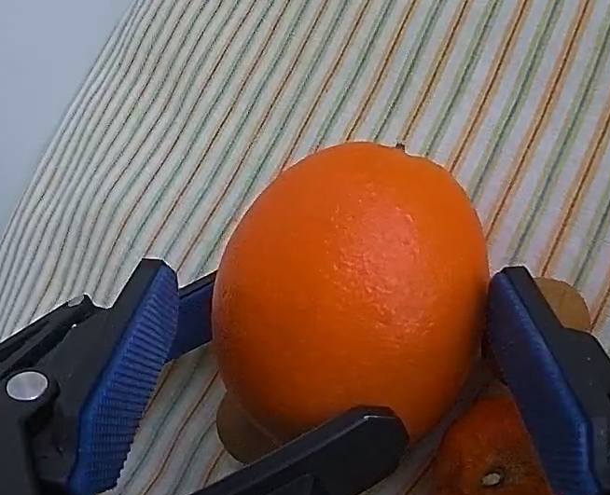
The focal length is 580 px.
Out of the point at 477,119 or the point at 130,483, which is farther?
the point at 130,483

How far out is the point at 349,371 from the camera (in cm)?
10.5

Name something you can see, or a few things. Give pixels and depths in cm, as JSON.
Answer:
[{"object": "big orange", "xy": [354, 289], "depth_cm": 10.5}]

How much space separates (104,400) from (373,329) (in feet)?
0.161

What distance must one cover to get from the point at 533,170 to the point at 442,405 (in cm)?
5.7

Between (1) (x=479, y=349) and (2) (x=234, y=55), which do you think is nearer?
(1) (x=479, y=349)

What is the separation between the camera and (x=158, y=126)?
198mm

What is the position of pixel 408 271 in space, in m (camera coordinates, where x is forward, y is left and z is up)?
(0.106, -0.019, -0.005)

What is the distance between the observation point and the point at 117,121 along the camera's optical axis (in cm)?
21.3

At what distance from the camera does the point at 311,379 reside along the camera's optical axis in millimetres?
107

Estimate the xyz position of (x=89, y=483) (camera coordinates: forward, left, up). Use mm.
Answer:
(72, 30, -35)

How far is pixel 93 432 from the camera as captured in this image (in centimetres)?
7.7

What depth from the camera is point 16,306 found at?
22.8 cm

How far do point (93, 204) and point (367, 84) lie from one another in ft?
0.386

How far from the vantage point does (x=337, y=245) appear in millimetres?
107

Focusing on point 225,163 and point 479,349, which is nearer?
point 479,349

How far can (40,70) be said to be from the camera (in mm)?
211

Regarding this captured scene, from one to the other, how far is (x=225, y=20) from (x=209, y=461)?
0.481 ft
